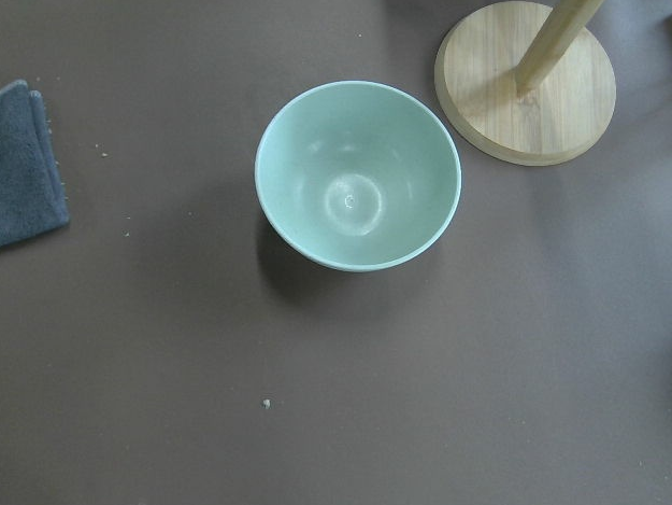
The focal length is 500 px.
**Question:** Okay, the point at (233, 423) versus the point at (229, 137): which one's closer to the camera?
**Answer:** the point at (233, 423)

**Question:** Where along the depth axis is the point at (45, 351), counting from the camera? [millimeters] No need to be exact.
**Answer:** roughly 335 millimeters

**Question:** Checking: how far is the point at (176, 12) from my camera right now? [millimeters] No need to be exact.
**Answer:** roughly 415 millimeters

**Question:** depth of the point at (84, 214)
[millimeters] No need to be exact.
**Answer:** roughly 362 millimeters

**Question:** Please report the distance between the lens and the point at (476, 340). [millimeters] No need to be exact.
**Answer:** roughly 352 millimeters

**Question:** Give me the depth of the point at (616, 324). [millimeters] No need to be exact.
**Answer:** roughly 360 millimeters

